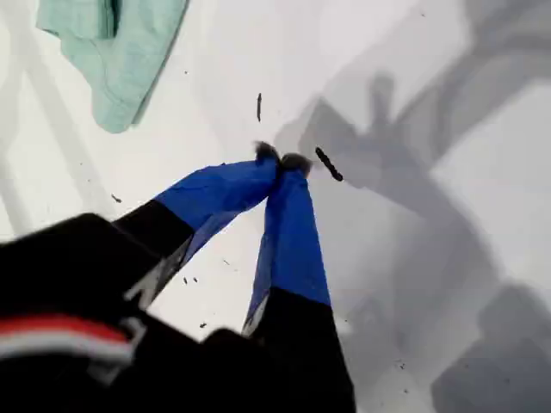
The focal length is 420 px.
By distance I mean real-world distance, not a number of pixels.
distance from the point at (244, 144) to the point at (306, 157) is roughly 3.2 centimetres
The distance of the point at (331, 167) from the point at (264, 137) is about 3.3 centimetres.
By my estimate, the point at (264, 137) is 16.7 centimetres from the camera.
